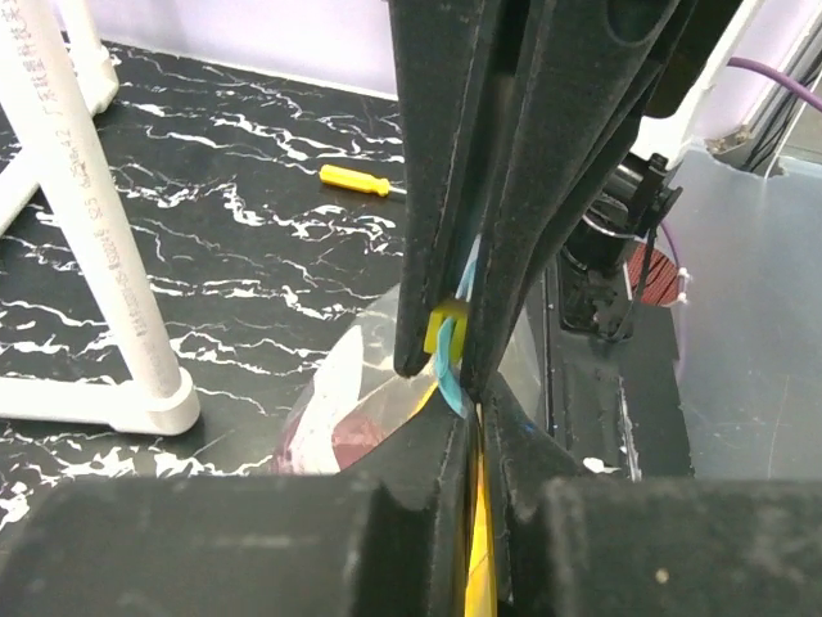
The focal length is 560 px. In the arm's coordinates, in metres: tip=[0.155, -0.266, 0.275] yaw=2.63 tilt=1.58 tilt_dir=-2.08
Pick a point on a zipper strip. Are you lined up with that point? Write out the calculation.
Zipper strip: pixel (451, 374)
Where the gripper would land, going straight down: (475, 380)
Offset right in the image ≈ -0.011 m
Offset up in the image ≈ -0.020 m
Image right, in the arm's axes = (cos(yaw), sin(yaw)) = (cos(2.63), sin(2.63)) = (-0.872, 0.490)
Image up, in the arm's axes = (-sin(yaw), cos(yaw)) = (-0.490, -0.872)
Move = offset right · image right + offset up · image up = -0.011 · (-0.872, 0.490) + (-0.020) · (-0.490, -0.872) = (0.019, 0.012) m
New position = tip + move = (0.155, -0.266) + (0.019, 0.012) = (0.174, -0.254) m
Length of the move = √(0.019² + 0.012²) = 0.022 m
Lined up (within 0.02 m)? 0.022 ≥ 0.02, so no
